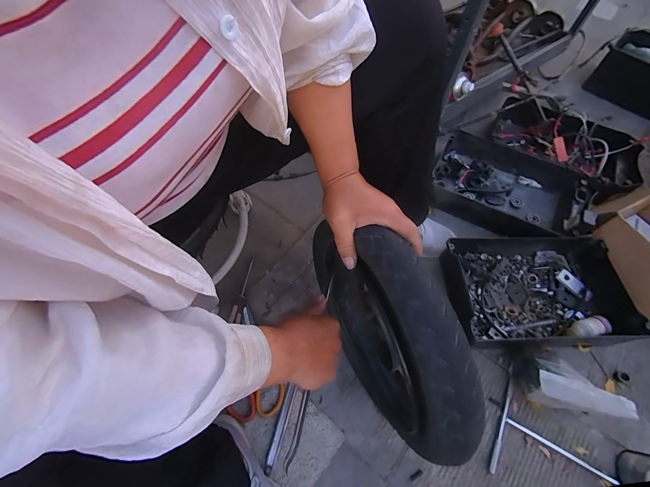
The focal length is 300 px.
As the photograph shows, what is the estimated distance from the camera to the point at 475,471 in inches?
20.18

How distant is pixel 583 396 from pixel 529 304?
0.222m

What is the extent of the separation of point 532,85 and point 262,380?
104.5 cm

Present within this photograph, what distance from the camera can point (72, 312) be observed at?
197 millimetres

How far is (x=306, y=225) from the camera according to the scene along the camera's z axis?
748 millimetres

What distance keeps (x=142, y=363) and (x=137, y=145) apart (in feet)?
0.468

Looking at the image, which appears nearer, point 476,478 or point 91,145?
point 91,145

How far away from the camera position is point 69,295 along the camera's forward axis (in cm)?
19.1

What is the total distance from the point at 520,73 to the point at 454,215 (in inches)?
19.37

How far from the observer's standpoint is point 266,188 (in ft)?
2.573

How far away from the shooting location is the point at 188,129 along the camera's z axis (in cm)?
19.4

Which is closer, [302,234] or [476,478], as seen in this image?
[476,478]

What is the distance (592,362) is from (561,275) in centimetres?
17.9

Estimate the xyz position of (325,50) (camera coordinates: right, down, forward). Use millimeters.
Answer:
(0, -188, 293)

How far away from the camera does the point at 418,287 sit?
0.291 m

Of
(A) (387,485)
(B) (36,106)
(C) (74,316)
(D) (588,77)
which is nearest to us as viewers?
(B) (36,106)

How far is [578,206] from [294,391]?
2.503 feet

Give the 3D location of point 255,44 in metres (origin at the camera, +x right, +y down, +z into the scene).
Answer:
(-0.046, -0.132, 0.200)

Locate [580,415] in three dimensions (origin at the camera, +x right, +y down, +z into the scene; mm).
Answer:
(473, 320, 566)

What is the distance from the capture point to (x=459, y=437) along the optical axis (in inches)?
11.60

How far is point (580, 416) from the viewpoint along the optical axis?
0.564 metres

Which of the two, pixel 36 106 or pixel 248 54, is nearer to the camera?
pixel 36 106

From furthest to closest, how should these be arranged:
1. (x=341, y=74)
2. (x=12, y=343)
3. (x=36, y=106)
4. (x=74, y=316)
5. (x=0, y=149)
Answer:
(x=341, y=74)
(x=74, y=316)
(x=12, y=343)
(x=36, y=106)
(x=0, y=149)
